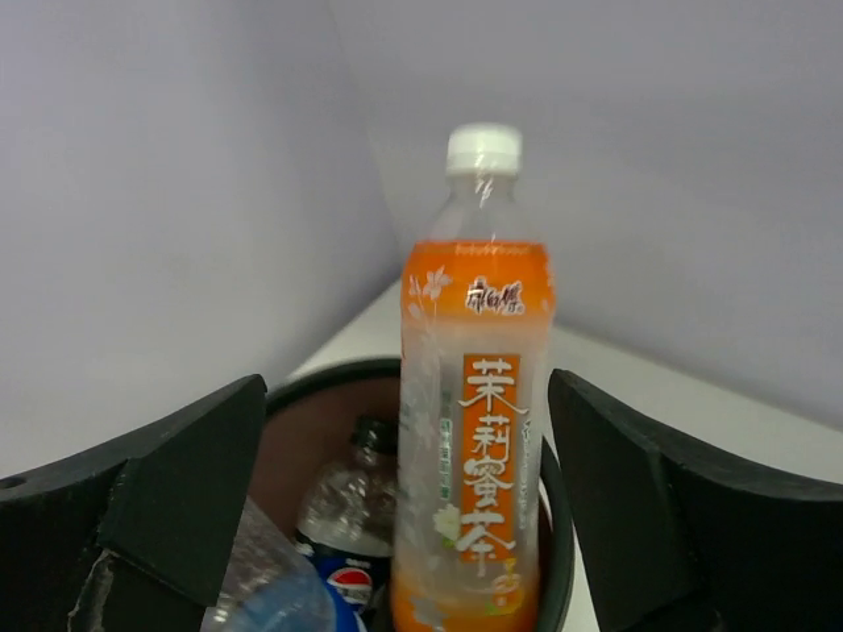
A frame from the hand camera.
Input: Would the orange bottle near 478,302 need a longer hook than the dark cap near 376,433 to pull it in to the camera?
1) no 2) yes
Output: 1
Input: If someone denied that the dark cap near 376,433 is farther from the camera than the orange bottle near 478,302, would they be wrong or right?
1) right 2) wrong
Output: 2
